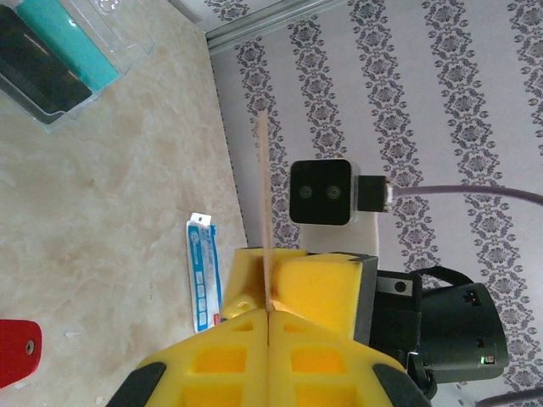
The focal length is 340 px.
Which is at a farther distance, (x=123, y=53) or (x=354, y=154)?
(x=354, y=154)

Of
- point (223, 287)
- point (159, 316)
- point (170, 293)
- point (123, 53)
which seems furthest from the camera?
point (223, 287)

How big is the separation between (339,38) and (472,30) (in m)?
0.25

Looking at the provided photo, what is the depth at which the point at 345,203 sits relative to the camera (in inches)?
7.90

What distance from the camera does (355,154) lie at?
70.5 centimetres

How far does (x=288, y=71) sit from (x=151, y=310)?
0.58 m

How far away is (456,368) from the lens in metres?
0.23

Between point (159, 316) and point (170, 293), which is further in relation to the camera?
point (170, 293)

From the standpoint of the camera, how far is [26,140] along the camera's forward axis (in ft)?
0.98

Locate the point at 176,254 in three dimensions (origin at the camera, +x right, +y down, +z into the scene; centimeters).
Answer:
(-12.7, 6.9, 47.8)

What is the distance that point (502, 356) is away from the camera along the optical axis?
0.21 metres

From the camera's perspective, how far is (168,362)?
0.06 meters

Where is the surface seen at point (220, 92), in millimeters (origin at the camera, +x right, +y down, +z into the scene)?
(-103, -255, 748)

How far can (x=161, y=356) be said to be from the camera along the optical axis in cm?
6.6

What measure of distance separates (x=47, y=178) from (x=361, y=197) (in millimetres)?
285

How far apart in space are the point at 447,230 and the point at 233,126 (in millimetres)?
502

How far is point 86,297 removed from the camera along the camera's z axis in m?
0.33
